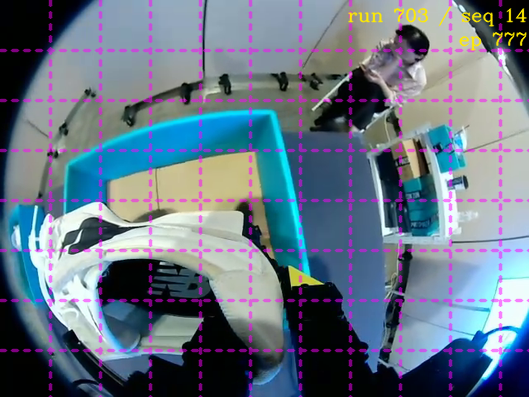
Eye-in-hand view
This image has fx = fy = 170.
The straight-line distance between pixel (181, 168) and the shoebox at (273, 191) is 189 mm.
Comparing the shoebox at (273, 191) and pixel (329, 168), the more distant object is pixel (329, 168).
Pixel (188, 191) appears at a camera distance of 303 mm.
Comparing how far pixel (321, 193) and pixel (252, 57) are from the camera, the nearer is pixel (321, 193).
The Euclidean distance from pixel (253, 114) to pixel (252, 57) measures 1218 mm.
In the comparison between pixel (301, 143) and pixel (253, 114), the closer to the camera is pixel (253, 114).
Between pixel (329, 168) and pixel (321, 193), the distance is 68 mm.
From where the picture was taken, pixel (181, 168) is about 303 mm away.
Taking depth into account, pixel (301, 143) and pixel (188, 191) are 273 mm apart.
